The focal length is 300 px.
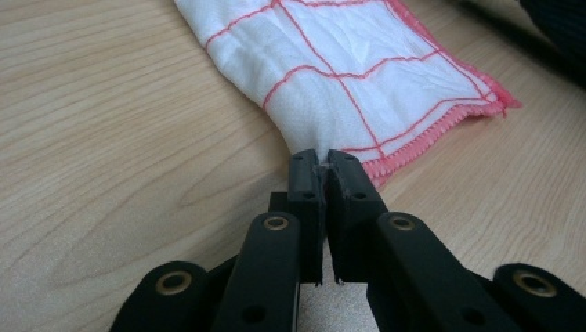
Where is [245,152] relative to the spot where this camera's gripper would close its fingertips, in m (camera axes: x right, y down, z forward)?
(-0.028, -0.013, 0.004)

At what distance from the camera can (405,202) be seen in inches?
4.78

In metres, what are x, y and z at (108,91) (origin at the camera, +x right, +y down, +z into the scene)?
(-0.073, -0.029, 0.118)

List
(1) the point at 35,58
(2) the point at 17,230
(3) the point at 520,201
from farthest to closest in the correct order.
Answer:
(3) the point at 520,201
(1) the point at 35,58
(2) the point at 17,230

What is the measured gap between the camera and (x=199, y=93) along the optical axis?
0.417ft

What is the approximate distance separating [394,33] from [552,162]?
110 millimetres

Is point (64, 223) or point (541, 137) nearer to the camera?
point (64, 223)

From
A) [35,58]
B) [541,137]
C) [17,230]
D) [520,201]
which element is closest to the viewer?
[17,230]

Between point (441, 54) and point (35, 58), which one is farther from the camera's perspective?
point (441, 54)

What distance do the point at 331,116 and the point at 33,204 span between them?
10.1cm

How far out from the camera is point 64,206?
0.307 feet

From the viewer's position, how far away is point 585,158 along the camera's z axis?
164 millimetres

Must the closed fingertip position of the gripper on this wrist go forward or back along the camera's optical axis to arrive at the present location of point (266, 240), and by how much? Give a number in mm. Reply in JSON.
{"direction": "back", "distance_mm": 49}

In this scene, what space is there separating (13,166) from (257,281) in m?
0.096

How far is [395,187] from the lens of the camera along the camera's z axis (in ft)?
0.395

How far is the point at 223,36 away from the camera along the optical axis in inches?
5.15

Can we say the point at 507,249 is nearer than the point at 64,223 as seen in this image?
No

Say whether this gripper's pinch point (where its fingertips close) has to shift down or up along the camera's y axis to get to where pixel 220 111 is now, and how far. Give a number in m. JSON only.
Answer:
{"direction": "up", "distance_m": 0.030}

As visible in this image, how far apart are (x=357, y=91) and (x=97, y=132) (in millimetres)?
106

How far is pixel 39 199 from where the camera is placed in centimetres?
9.3

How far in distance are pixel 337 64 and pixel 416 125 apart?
0.047 m

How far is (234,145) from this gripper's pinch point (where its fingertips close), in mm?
36

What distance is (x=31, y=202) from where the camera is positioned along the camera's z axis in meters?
0.092

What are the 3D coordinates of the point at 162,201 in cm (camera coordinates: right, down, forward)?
(-4.4, 1.2, 10.1)

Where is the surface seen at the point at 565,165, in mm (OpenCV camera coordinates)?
(144, -1, 157)

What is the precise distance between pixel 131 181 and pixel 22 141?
0.039 metres

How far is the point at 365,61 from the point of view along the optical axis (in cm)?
15.5
